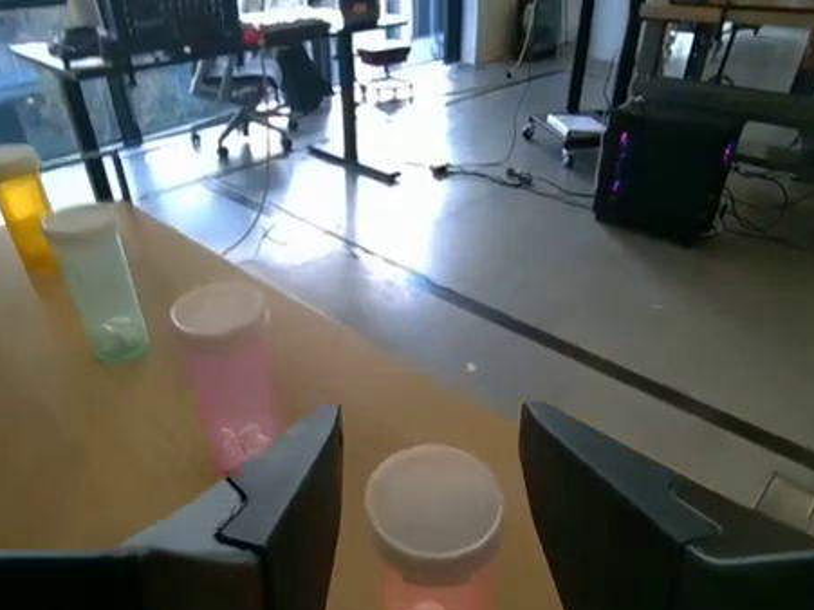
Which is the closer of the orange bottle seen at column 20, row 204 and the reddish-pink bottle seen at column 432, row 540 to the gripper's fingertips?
reddish-pink bottle
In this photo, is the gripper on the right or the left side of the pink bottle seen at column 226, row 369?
right
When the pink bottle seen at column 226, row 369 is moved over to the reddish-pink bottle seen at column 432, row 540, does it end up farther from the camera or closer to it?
closer
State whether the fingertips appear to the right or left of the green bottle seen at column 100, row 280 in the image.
right
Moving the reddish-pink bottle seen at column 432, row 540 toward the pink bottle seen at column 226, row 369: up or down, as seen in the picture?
up
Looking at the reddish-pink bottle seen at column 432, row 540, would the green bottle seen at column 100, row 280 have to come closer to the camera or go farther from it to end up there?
closer
